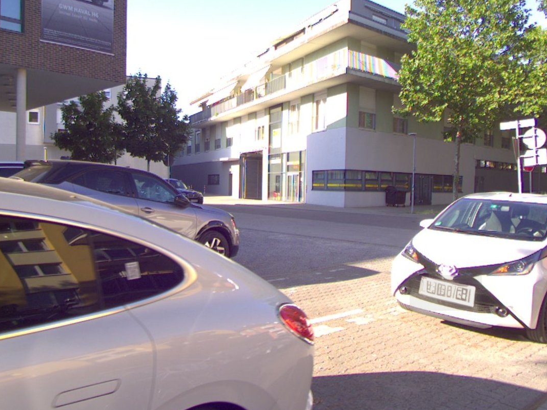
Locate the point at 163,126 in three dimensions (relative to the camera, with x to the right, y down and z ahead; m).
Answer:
(-5.84, -4.01, 26.38)

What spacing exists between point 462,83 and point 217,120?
1114 inches

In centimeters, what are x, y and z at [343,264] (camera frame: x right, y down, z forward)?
(124, 103, 943)

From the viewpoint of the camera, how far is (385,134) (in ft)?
121

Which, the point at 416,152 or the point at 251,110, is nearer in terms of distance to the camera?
the point at 416,152

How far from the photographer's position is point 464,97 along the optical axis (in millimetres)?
30596

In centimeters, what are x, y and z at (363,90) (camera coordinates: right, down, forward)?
(598, -746, 3517)

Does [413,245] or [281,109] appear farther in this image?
[281,109]

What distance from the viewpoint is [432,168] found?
137 feet

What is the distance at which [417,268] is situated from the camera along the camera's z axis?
5.90m

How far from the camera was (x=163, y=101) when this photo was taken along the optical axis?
26.2 metres

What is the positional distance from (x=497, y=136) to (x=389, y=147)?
18048 millimetres

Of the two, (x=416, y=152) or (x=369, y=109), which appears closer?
(x=369, y=109)

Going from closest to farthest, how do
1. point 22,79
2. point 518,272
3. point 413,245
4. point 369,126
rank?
point 518,272 < point 413,245 < point 22,79 < point 369,126

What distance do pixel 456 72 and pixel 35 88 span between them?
76.5 feet

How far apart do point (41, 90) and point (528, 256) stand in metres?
23.8

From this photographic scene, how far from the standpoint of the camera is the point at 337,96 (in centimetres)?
3478

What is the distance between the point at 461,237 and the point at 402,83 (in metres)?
31.3

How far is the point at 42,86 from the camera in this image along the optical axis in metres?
22.9

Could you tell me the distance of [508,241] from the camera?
18.6 ft

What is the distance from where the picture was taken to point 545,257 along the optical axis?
552 centimetres

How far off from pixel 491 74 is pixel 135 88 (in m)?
19.6

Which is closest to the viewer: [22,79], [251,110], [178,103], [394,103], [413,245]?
[413,245]
